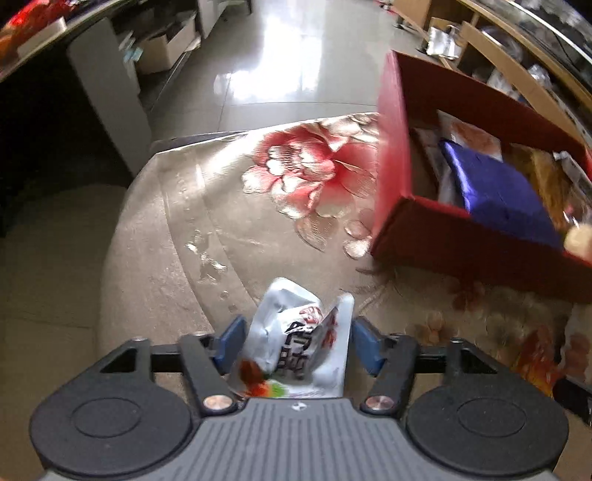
The range from the camera to the surface at (x=250, y=380) is 5.2 inches.
The range from the camera to the surface at (x=89, y=358) is 15.3 inches.
The range from the camera to the surface at (x=458, y=97) is 7.7 inches.
The range from the camera to the surface at (x=208, y=81) is 28.5 inches.
The range from the camera to the surface at (x=381, y=197) is 7.6 inches.
